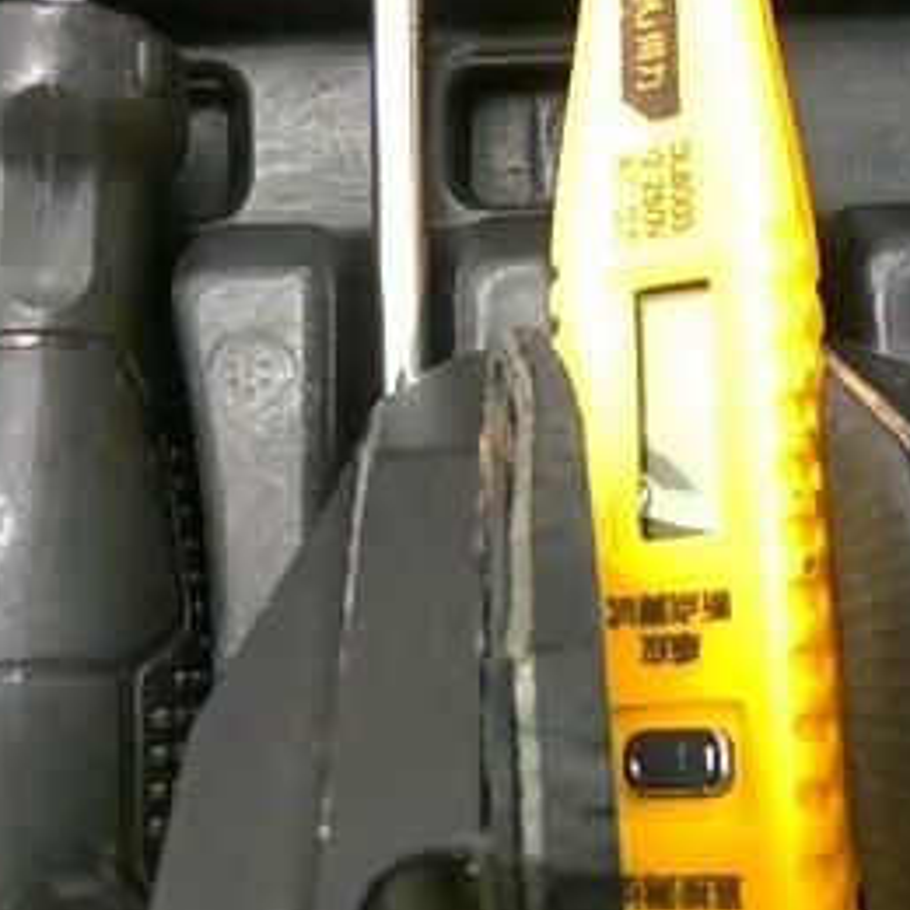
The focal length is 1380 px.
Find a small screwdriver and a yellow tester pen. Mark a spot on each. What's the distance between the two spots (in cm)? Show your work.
Small screwdriver: at (26, 656), depth ≈ 8.6 cm
Yellow tester pen: at (687, 316), depth ≈ 9.3 cm
Offset across the image ≈ 4.7 cm
Depth offset = 9.3 − 8.6 = 0.7 cm
Straight-line distance = √(offset across the image² + depth offset²) = √(4.7² + 0.7²) = 4.8 cm
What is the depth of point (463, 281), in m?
0.11
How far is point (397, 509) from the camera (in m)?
0.07
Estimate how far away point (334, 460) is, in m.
0.10
